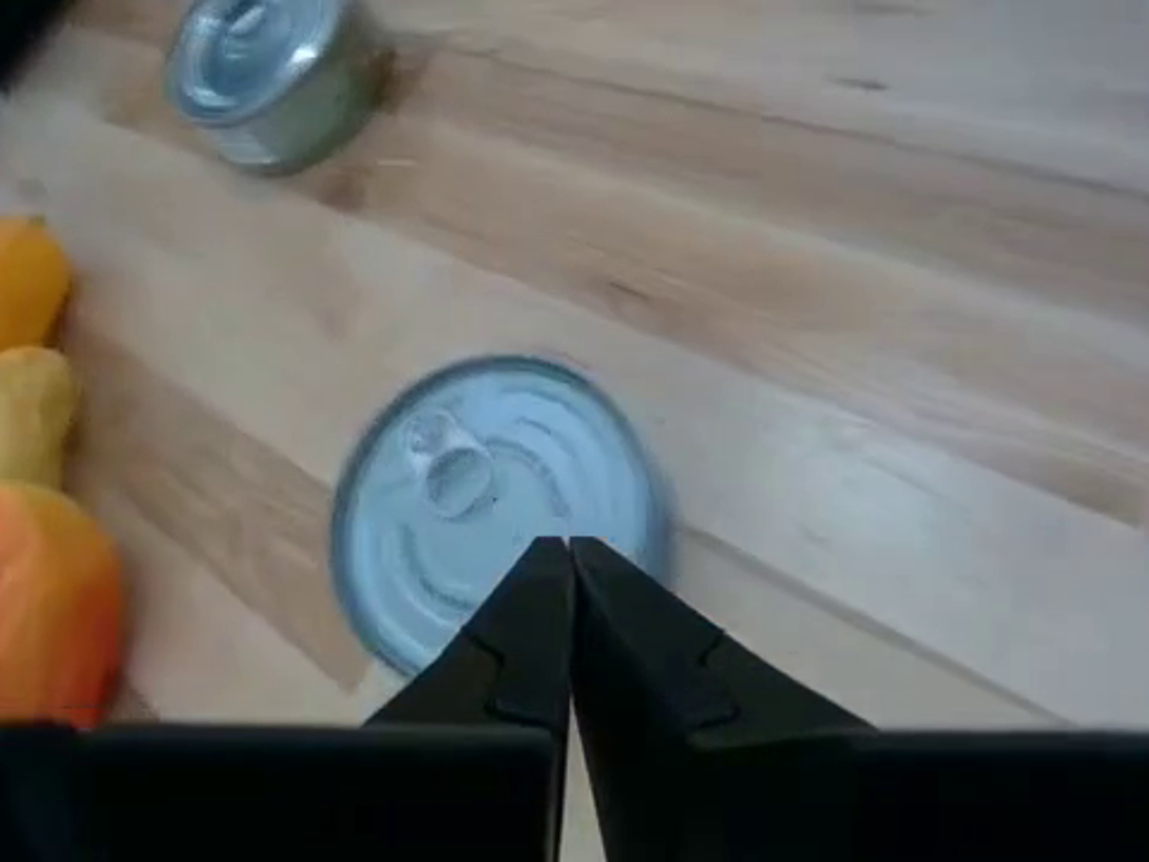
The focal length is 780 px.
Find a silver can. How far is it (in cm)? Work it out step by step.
Position in the image: (278, 61)
Edges: (166, 87), (379, 87)
Size in the image = 379 - 166 = 213 px
Physical size ≈ 8.4 cm
Distance from the camera = focal length · physical size / size in the image = 780 · 8.4 / 213 = 30.8 cm
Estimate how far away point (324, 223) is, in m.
0.295
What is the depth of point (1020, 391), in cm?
18.2
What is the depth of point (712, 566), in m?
0.197
